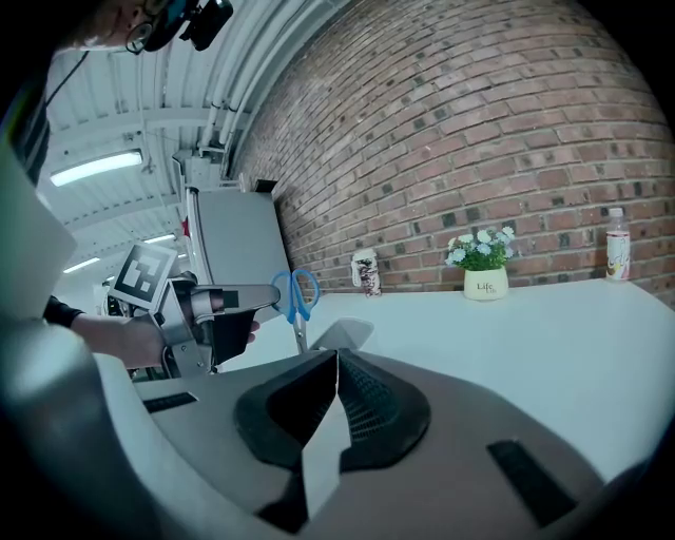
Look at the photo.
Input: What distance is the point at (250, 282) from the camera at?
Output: 33.9 inches
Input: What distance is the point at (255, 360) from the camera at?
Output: 13.9 inches
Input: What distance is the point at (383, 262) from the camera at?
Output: 25.1 inches
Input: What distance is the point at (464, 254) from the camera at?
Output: 13.3 inches
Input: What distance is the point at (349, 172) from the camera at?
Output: 24.8 inches
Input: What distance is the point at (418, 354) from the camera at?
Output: 9.7 inches
